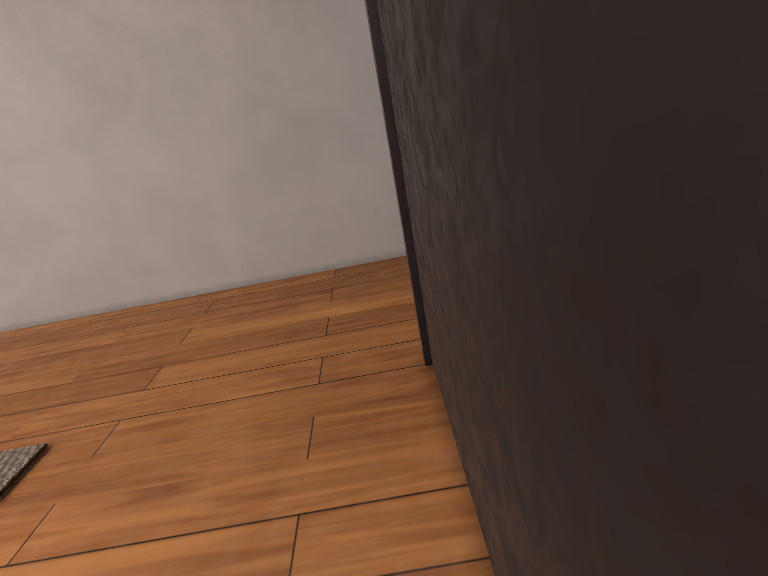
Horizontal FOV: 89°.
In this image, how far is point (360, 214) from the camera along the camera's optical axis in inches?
70.73

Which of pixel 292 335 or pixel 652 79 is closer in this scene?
pixel 652 79

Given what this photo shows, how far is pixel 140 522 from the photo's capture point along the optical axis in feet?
2.543

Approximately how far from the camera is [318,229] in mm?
1813

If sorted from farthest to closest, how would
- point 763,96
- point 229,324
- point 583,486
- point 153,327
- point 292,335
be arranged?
point 153,327, point 229,324, point 292,335, point 583,486, point 763,96

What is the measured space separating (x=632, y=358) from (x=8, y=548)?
116.1 cm

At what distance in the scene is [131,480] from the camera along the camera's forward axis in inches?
34.69

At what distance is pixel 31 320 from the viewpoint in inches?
75.36

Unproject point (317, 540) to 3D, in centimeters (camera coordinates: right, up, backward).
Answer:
(-11.5, -43.8, -67.7)

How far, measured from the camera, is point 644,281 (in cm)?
11.2

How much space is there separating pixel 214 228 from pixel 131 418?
94.2cm

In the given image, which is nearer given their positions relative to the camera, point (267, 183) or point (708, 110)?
point (708, 110)

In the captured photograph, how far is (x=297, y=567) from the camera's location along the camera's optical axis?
64.2 centimetres

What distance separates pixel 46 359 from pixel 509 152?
77.78 inches

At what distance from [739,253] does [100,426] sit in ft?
4.528

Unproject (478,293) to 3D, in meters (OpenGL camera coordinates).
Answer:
(0.080, -0.005, -0.332)

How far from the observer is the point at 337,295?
1.606 metres

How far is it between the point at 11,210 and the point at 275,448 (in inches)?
68.69

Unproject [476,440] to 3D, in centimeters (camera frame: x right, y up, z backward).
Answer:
(12.0, -19.8, -50.6)

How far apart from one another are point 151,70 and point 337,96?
0.723 m

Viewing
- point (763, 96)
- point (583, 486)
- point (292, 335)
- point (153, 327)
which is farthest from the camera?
point (153, 327)

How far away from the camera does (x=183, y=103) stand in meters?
1.573

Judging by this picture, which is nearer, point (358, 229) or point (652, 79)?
point (652, 79)
